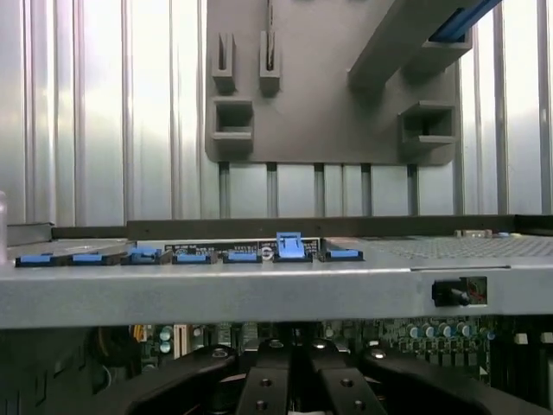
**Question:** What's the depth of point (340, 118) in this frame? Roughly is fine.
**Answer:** 28cm

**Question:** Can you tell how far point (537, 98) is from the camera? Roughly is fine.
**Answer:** 29cm

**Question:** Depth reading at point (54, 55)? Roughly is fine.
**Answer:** 27cm

